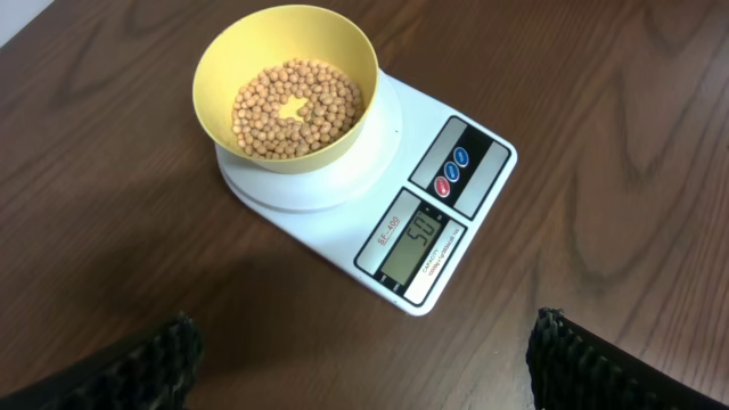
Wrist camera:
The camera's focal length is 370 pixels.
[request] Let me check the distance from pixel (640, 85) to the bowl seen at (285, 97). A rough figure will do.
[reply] 30 centimeters
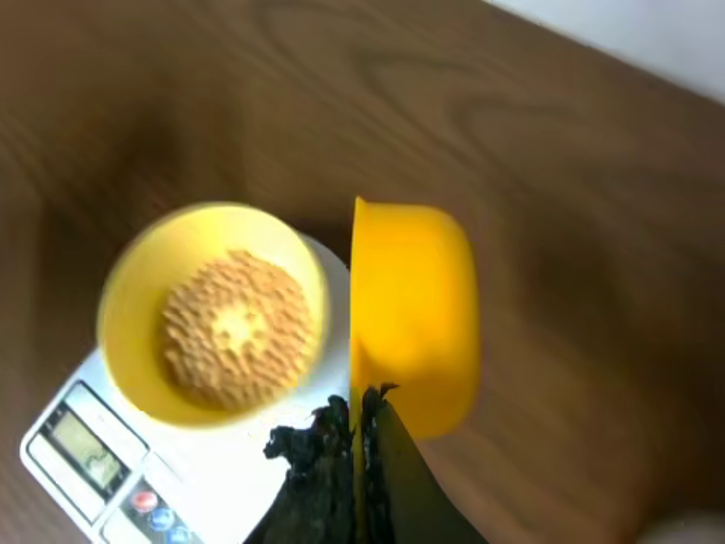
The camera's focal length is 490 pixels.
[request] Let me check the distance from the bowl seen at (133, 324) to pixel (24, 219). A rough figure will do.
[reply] 19 centimeters
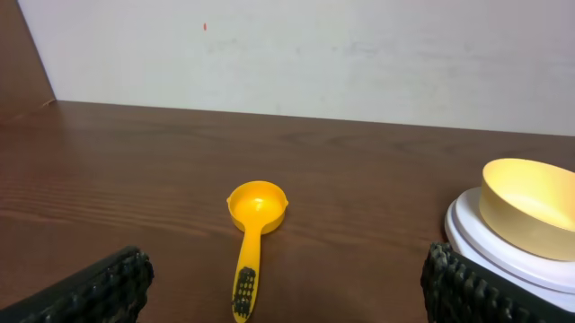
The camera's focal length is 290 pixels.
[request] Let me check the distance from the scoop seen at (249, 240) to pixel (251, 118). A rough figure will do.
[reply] 34 centimeters
